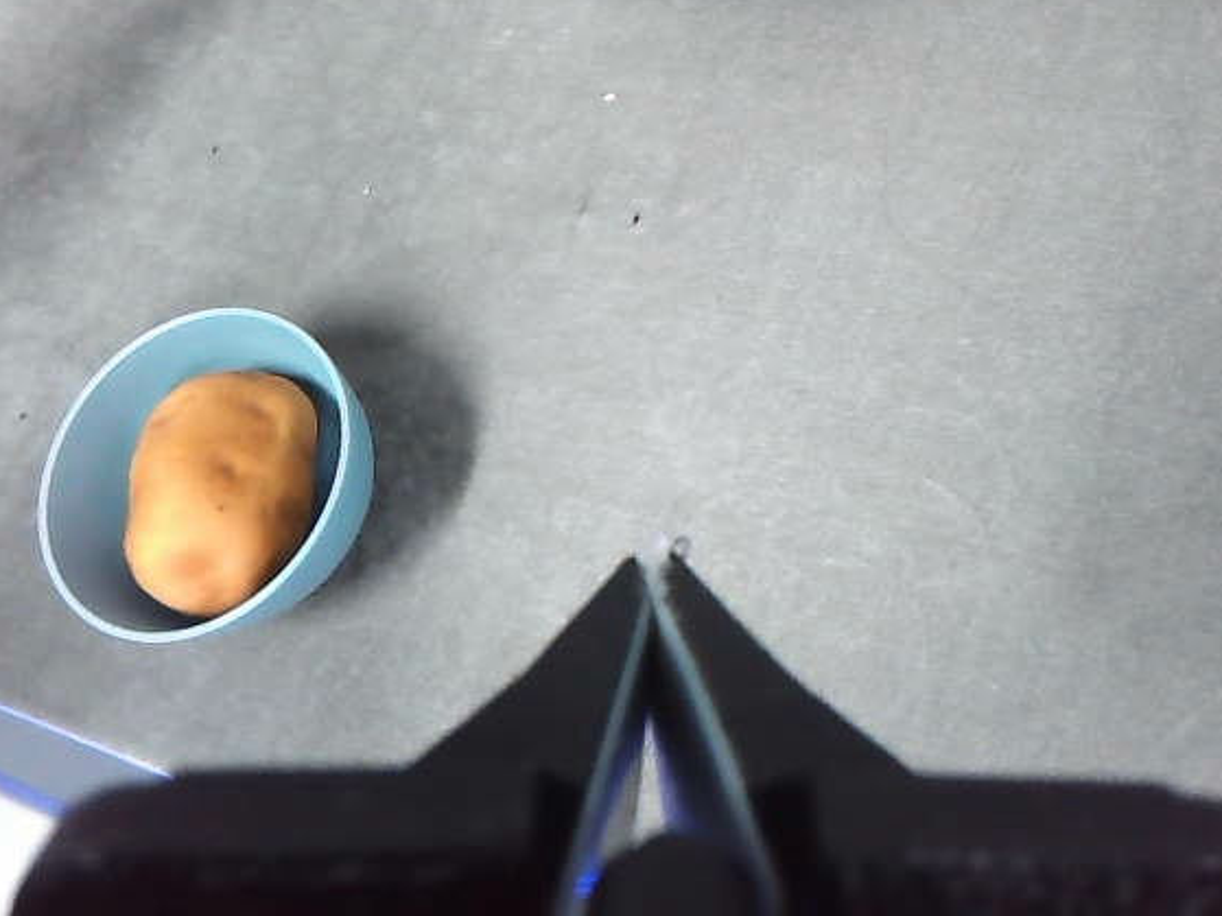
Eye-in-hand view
For the blue bowl, the width is 12.0 cm.
The camera is separated from the potato by 33.9 cm.
Relative to the camera, the blue bowl sits at a depth of 35.9 cm.
